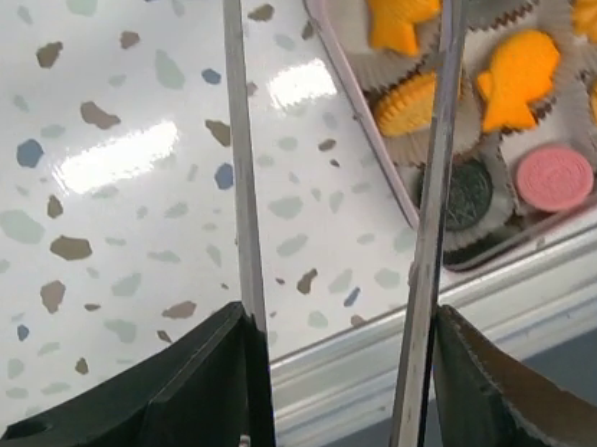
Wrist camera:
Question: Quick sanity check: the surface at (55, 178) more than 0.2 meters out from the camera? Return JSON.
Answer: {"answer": true}

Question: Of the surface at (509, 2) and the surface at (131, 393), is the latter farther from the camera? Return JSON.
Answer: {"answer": false}

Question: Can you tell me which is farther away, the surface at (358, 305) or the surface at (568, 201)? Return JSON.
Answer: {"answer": "surface at (358, 305)"}

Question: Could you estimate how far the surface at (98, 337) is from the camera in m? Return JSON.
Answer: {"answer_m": 0.36}

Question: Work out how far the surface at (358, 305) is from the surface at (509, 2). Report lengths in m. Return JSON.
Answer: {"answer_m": 0.21}

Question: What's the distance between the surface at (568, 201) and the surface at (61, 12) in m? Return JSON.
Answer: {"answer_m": 0.29}

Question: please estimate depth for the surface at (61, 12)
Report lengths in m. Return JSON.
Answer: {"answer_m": 0.28}

